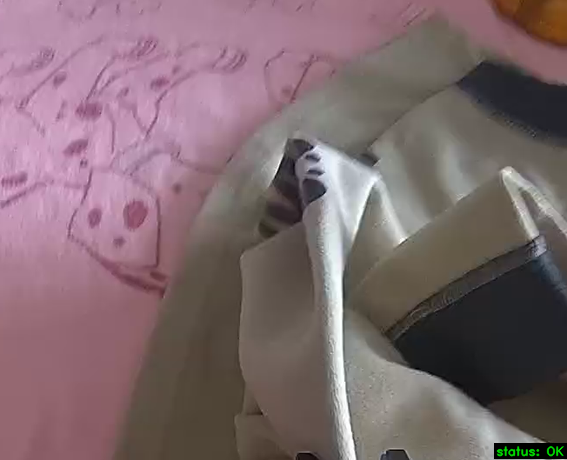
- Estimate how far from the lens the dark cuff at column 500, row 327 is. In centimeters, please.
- 20.0 centimeters
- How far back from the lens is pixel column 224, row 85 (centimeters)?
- 34.8 centimeters
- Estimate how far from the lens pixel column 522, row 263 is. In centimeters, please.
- 18.9 centimeters
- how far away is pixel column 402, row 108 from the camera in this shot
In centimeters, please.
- 35.7 centimeters
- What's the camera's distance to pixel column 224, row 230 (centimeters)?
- 28.2 centimeters
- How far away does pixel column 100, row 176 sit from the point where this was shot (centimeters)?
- 29.6 centimeters
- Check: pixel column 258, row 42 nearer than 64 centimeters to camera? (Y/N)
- Y
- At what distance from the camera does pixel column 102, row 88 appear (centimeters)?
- 33.5 centimeters
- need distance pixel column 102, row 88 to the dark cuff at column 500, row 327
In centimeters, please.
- 24.2 centimeters
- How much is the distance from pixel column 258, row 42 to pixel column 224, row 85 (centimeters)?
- 4.9 centimeters
